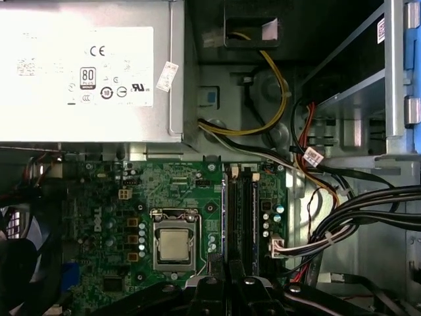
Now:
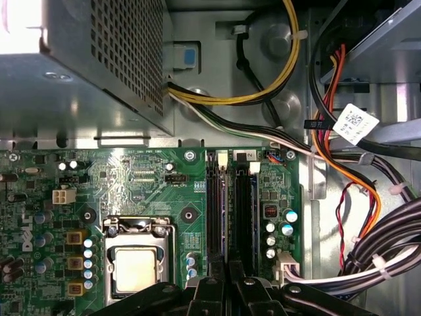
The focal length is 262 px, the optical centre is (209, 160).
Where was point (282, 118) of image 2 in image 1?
[275, 141]
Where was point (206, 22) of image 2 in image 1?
[223, 72]
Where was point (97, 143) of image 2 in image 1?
[145, 157]
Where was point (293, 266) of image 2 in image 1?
[280, 241]
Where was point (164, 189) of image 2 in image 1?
[193, 189]
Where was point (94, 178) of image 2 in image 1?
[144, 181]
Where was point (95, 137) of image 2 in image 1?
[144, 153]
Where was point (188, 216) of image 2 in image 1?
[210, 208]
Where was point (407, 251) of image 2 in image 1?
[344, 228]
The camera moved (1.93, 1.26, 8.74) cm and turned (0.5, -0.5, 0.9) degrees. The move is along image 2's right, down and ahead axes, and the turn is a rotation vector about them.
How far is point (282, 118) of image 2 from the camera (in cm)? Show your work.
Match in image 1: (275, 141)
Lens distortion: small
Corrected for the turn = (275, 141) rotated by (-0.5, 0.5, -0.9) degrees = (277, 142)
Shift in y = 142 − 118 = 24 px
Pixels from centre = 142 − 160 = -18 px
Depth = (focal length × move down − pixels from centre × move ahead) / shift = (262 × 1.26 − (-18) × 8.74) / 24 = (330.12 − (-157.32)) / 24 = 487.44 / 24 = 20.3 cm
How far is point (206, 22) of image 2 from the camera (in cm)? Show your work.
Match in image 1: (223, 72)
Lens distortion: small
Corrected for the turn = (223, 72) rotated by (-0.5, 0.5, -0.9) degrees = (224, 74)
Shift in y = 74 − 22 = 52 px
Pixels from centre = 74 − 160 = -86 px
Depth = (focal length × move down − pixels from centre × move ahead) / shift = (262 × 1.26 − (-86) × 8.74) / 52 = (330.12 − (-751.64)) / 52 = 1081.76 / 52 = 20.8 cm
